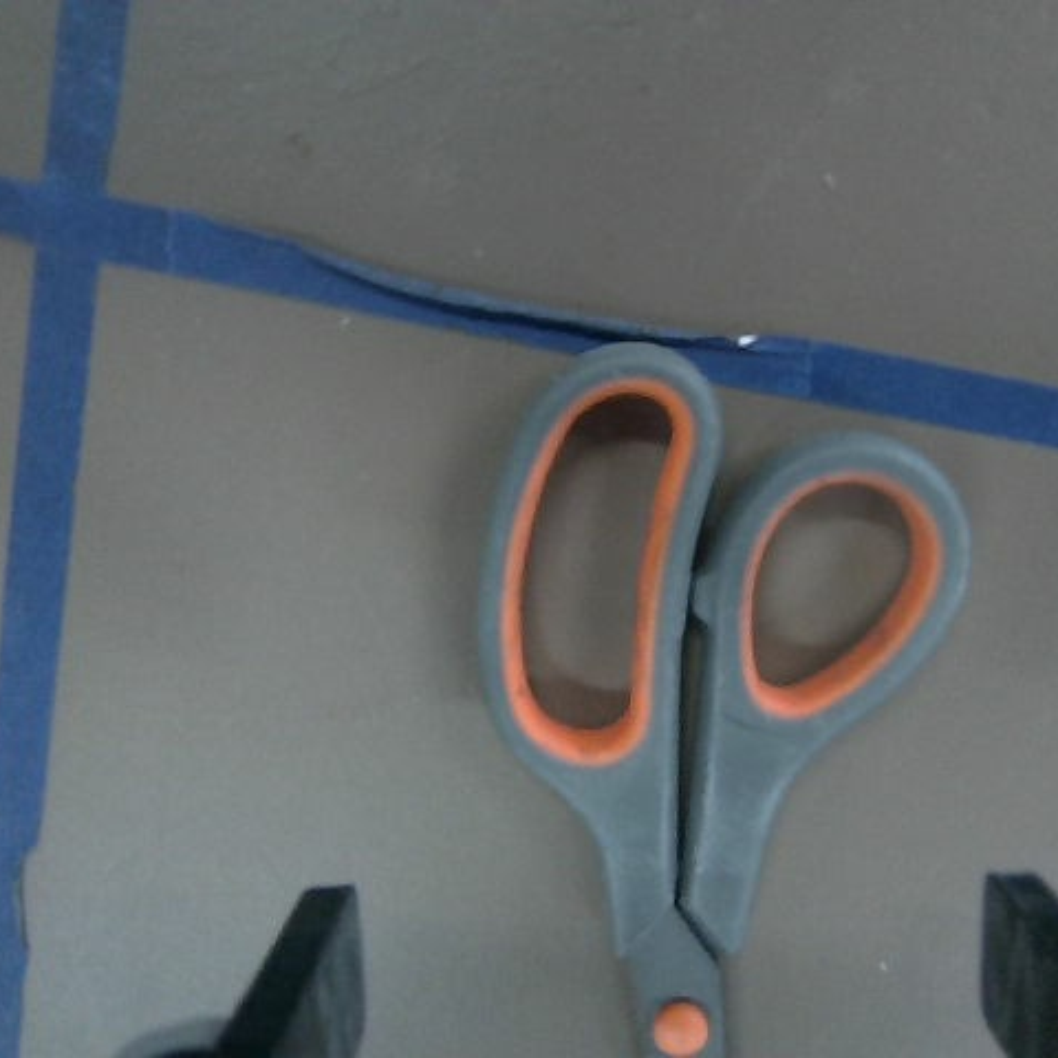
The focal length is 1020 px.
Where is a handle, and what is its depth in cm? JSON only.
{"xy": [616, 772], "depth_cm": 17.7}
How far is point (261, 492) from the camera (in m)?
0.169
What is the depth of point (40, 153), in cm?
15.7
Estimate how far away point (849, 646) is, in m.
0.178
